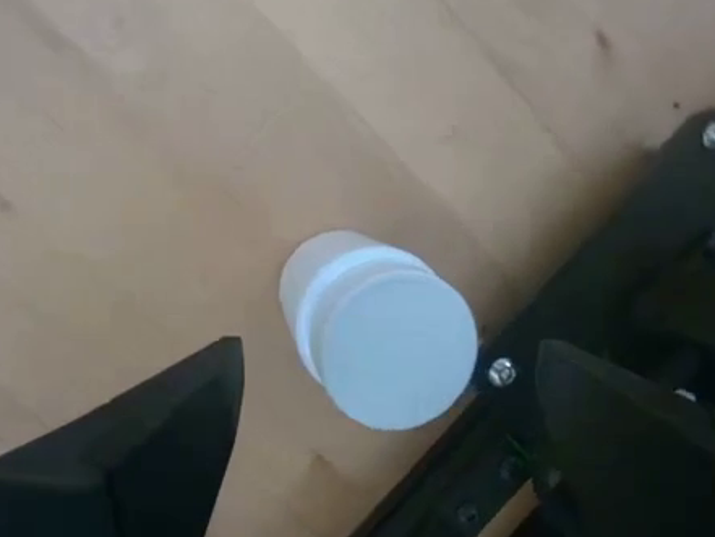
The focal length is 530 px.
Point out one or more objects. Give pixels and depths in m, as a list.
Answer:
- black frame rail (673, 286): 0.159 m

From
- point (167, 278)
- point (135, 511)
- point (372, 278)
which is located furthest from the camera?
point (167, 278)

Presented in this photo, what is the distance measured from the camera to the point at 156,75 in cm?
16.1

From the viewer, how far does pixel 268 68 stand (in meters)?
0.167

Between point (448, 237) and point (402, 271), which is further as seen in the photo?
point (448, 237)

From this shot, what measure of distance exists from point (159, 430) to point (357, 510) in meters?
0.151

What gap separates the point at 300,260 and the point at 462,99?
3.10 inches

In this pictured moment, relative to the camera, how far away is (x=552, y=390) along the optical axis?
0.104 meters

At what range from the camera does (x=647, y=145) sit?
19.6 centimetres

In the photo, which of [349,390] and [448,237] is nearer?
[349,390]

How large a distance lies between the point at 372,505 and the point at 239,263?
0.104 meters

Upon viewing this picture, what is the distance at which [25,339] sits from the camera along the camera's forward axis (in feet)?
0.546

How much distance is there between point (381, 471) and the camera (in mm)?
196

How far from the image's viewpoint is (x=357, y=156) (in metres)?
0.177

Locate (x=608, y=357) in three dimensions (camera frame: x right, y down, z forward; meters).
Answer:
(0.041, 0.015, 0.087)

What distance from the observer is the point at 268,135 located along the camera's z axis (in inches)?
6.71

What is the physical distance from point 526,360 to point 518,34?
4.35 inches

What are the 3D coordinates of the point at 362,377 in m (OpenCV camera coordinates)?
(0.001, 0.024, 0.116)
